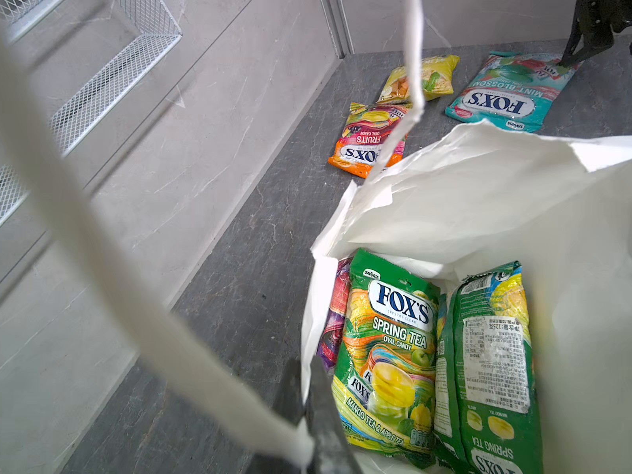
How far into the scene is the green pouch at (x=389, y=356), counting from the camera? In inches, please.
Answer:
8.3 in
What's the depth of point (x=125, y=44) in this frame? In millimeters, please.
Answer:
355 mm
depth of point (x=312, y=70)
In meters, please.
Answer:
0.656 m
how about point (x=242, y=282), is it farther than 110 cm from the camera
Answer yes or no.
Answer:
no
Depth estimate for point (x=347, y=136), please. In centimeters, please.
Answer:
49.2 cm
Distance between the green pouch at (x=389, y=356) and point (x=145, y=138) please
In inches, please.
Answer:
18.0 in
